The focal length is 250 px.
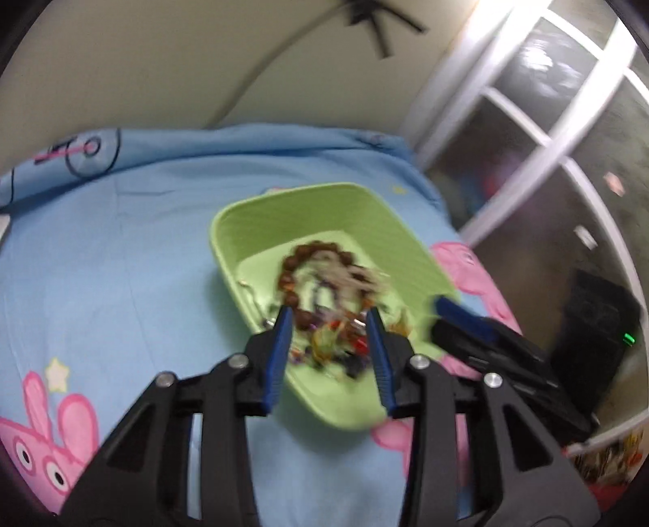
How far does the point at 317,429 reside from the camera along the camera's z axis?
0.485 ft

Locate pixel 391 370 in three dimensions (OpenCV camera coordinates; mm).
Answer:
(22, 39, 78)

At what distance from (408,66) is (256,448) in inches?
20.96

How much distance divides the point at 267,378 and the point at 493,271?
1.709 ft

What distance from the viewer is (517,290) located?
41.2 centimetres

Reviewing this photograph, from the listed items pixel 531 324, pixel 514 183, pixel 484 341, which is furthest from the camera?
pixel 531 324

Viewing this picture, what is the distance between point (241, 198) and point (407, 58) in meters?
0.358

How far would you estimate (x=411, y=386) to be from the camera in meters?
0.071

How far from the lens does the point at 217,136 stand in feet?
0.769

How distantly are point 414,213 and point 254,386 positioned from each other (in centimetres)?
35.5

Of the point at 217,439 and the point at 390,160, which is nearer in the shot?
the point at 217,439

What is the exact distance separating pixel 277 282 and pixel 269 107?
23.9cm

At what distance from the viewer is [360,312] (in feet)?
0.666

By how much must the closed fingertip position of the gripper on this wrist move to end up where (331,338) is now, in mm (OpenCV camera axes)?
(3, 25, 46)

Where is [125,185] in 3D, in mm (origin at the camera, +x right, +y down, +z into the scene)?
(-203, -71, 182)

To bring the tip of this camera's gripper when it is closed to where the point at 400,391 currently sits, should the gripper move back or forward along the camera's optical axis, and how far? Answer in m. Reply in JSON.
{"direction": "back", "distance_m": 0.061}

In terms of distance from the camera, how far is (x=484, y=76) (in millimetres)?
327

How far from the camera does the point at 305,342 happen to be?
0.177 metres

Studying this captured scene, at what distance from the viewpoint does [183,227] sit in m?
0.198

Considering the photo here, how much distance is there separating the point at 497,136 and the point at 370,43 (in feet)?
1.010

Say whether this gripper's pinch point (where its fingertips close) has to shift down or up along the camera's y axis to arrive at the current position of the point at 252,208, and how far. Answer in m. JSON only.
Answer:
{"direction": "up", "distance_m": 0.071}

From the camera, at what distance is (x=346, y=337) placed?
0.600 feet

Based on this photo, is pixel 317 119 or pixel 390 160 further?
pixel 390 160

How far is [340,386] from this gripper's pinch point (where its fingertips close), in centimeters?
7.6

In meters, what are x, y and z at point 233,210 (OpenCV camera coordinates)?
(-0.068, -0.033, 0.168)

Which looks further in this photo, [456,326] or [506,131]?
[506,131]

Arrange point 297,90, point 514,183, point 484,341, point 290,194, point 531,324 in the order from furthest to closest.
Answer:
point 531,324, point 514,183, point 297,90, point 290,194, point 484,341
